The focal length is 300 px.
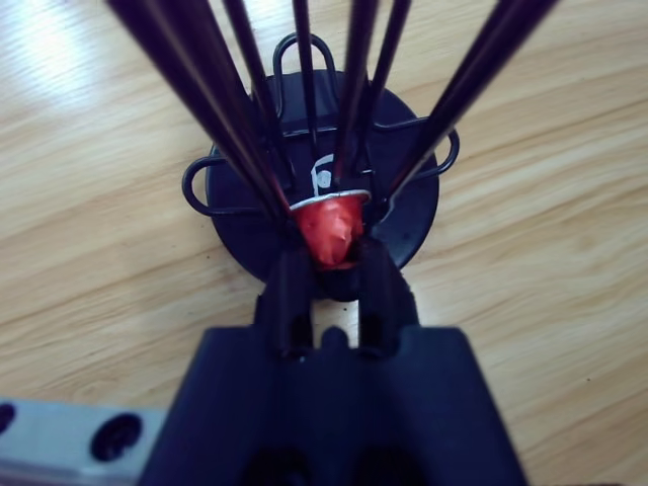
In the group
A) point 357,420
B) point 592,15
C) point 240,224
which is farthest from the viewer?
point 592,15

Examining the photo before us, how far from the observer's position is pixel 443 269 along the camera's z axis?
15.0 centimetres

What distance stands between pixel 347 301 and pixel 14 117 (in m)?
0.19

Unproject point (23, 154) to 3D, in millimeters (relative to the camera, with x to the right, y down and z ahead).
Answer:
(-152, -51, 143)

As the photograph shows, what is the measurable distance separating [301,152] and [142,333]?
113mm

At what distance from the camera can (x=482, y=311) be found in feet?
0.49

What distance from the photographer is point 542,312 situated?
151mm

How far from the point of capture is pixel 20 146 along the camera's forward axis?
0.469 ft

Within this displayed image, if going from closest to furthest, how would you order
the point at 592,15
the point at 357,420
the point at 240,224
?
the point at 357,420 → the point at 240,224 → the point at 592,15

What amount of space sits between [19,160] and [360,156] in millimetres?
167

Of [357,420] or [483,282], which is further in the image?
[483,282]

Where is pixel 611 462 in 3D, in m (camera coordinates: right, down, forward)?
(0.142, 0.105, 0.146)

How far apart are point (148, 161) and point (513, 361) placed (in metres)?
0.20

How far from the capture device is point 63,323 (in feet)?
0.45

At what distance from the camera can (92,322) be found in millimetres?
139

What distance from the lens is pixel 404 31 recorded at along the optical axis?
158 mm

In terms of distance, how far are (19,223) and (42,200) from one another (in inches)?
0.60

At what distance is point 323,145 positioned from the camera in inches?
5.68

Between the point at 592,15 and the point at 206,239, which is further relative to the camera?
the point at 592,15

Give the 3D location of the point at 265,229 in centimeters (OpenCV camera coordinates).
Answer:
(-3.1, -1.3, 13.8)

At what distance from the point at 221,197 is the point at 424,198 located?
0.10 meters

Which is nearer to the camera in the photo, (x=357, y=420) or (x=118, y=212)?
(x=357, y=420)

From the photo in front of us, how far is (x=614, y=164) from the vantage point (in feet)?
0.52
